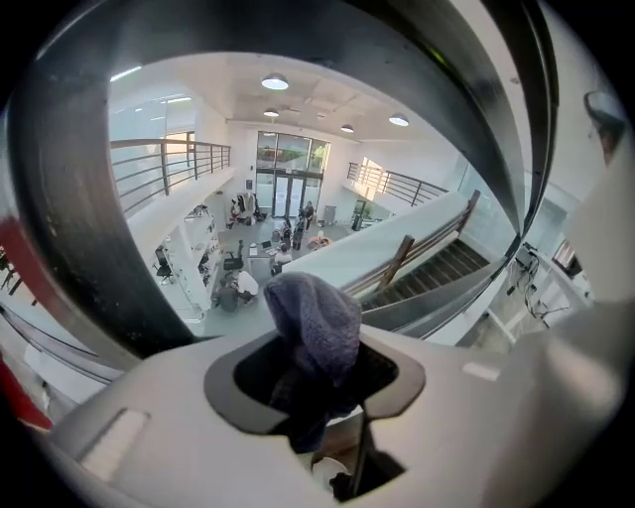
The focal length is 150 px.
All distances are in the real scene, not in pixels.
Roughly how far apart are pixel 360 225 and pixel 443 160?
217.72 inches

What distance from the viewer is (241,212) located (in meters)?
5.803

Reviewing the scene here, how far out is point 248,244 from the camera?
5.031m

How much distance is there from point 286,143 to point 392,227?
226.26 inches

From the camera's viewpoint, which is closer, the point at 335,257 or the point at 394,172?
the point at 335,257

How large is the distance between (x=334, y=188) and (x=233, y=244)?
5.242 metres

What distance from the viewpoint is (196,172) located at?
7.316 ft

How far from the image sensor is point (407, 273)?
263.1cm

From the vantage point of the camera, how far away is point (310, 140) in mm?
5363

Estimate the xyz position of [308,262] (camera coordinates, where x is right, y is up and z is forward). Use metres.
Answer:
(-0.105, -0.096, 1.783)

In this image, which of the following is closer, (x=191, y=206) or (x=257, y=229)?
(x=191, y=206)

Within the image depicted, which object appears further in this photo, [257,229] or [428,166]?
[257,229]

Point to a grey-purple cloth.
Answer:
[316,319]

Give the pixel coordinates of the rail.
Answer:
(69, 208)

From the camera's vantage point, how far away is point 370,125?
14.269ft

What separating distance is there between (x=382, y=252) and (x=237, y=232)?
5.399m

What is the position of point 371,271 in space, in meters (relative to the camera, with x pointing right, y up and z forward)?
(0.889, -0.274, 2.320)

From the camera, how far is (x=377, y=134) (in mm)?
4254

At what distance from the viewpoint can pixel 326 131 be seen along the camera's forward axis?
498.1 centimetres
